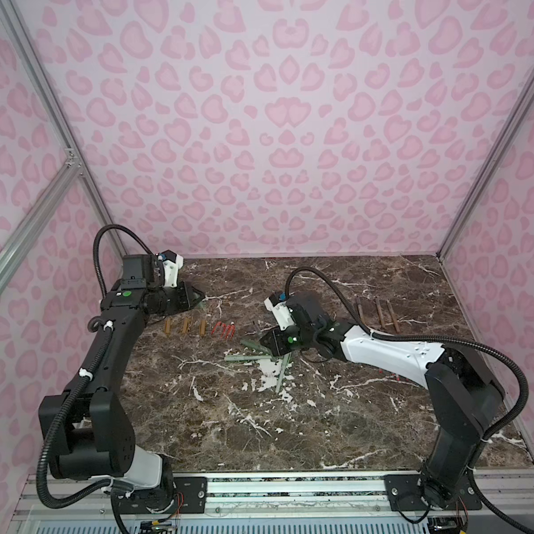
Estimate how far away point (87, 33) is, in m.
0.76
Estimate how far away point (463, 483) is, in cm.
75.8
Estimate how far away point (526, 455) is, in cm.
80.4
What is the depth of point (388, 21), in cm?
74.5
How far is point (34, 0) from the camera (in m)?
0.71
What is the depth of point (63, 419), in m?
0.42
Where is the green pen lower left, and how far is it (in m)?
(229, 357), 0.965 m
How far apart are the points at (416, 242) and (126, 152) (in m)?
1.02
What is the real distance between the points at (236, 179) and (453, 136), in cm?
63.5
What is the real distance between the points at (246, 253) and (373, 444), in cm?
75.5
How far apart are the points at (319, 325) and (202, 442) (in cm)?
42.6
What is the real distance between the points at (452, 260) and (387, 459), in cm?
77.1
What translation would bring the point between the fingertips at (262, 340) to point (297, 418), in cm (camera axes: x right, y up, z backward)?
8.9, -19.9, 1.5
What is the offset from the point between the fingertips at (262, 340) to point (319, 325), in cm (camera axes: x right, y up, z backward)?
12.2, 6.2, 17.3
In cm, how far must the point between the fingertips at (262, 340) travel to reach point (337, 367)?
24.2
